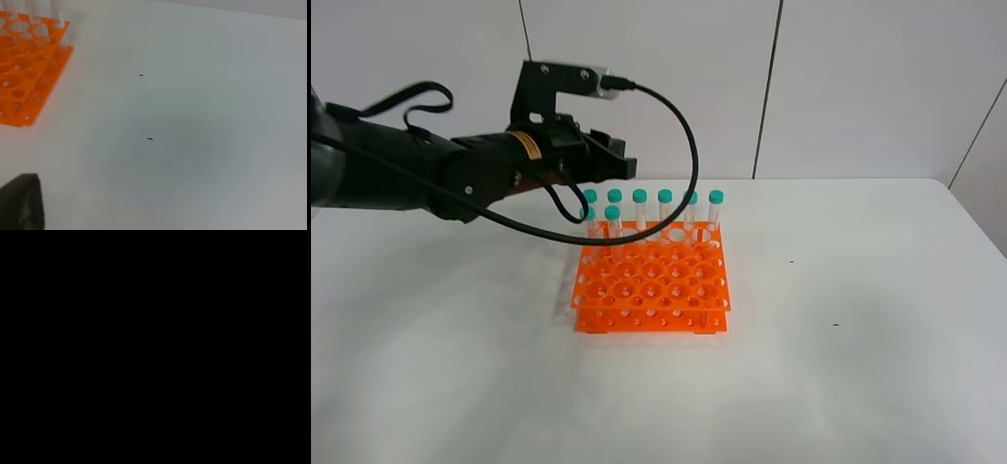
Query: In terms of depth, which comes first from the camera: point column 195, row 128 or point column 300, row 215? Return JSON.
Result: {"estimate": "point column 300, row 215"}
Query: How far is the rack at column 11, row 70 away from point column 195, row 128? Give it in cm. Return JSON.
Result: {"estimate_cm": 25.7}
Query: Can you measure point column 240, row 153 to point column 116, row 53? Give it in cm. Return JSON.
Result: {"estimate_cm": 26.8}
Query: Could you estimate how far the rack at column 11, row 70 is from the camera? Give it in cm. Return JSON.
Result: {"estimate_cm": 47.8}
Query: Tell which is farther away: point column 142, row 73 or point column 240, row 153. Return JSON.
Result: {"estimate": "point column 142, row 73"}
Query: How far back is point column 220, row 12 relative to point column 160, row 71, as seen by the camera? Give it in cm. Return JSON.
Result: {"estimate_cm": 12.0}
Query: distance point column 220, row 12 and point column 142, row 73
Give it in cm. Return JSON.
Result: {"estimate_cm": 23.3}
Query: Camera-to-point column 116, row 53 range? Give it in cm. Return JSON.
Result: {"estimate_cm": 59.1}
